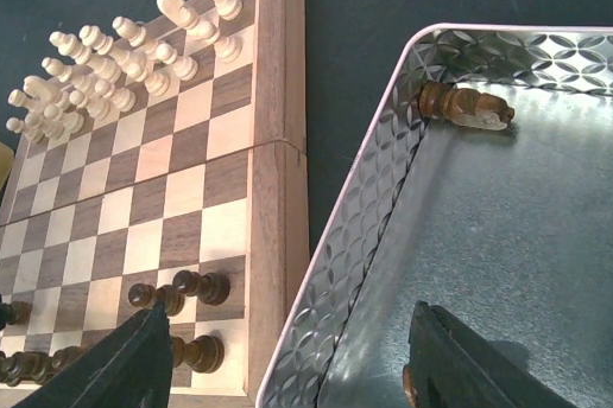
<question>Relative to the hand, does the board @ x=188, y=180 fall on the left or right?
A. right
B. left</question>
<answer>B.</answer>
<question>What's the forward offset of the board from the fingertips along the tool axis?
A. 167 millimeters
B. 525 millimeters
C. 930 millimeters
D. 296 millimeters</question>
<answer>A.</answer>
